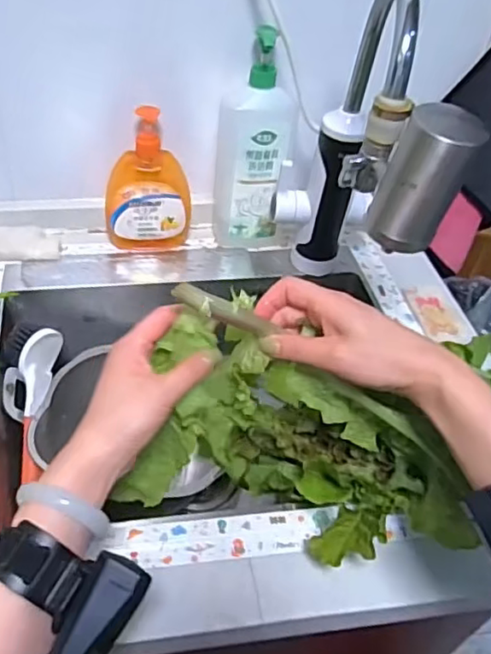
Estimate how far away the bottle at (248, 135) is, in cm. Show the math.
Edge pixels: (263, 25), (245, 247)
Actual span ≈ 27.1 cm
Span in the image = √((263 - 245)² + (247 - 25)²) = 223 px
Focal length ≈ 600 px
Distance from the camera = focal length · actual span / span in the image = 600 · 27.1 / 223 = 72.9 cm
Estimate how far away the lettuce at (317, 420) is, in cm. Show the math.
Edge pixels: (153, 437), (480, 542)
Actual span ≈ 27.4 cm
Span in the image = √((480 - 153)² + (542 - 437)²) = 343 px
Distance from the camera = focal length · actual span / span in the image = 600 · 27.4 / 343 = 47.9 cm
